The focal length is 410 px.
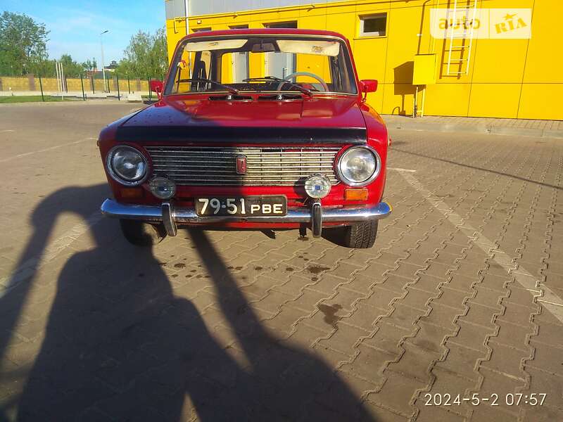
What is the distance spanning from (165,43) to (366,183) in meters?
47.0

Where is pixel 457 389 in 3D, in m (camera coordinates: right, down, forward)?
(0.82, 0.83, 1.90)

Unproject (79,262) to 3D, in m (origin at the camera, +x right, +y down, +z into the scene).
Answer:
(-1.59, 0.41, 3.21)

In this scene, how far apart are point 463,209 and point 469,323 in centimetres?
253

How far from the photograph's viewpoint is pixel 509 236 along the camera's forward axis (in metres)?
3.80

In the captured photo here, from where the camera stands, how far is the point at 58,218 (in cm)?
428

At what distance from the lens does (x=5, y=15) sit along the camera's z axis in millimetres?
63469

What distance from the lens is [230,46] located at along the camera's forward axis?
4.06m

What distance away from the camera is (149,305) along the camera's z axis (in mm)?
2584

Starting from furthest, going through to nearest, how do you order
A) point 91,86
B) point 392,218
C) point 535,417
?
point 91,86 > point 392,218 > point 535,417

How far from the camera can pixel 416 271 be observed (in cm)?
311

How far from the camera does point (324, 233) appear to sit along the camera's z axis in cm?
372

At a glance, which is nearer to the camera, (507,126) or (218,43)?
(218,43)

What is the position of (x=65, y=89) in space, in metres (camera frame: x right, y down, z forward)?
(-21.92, -12.33, 41.50)

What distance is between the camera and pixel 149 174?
2682 millimetres

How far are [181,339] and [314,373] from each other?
758 mm

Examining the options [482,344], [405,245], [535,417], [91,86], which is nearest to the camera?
[535,417]

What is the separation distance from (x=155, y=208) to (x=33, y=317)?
954 millimetres

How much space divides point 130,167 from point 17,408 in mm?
1484

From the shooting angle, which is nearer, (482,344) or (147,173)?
(482,344)

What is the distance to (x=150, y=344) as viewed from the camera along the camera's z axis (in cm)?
220

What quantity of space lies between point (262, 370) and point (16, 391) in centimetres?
111

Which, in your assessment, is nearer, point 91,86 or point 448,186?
point 448,186
